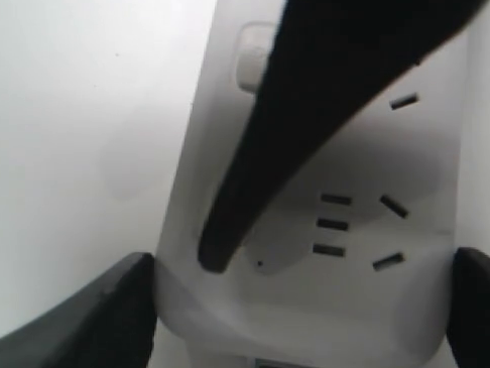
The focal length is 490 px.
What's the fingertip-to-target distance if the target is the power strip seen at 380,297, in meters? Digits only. 0.019
